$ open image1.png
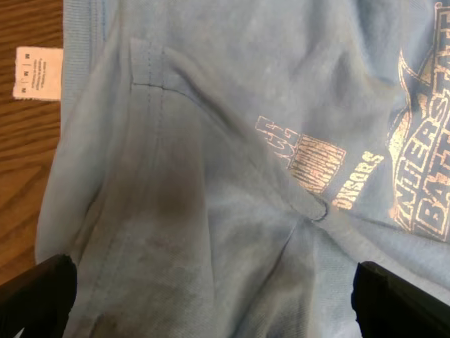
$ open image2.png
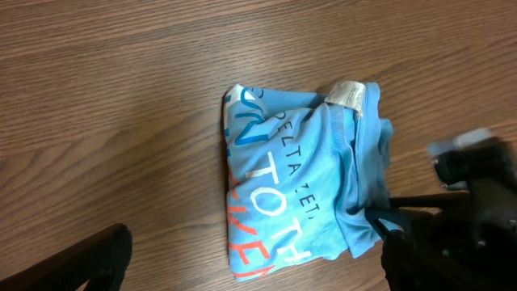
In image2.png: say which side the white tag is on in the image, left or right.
right
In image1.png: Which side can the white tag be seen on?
left
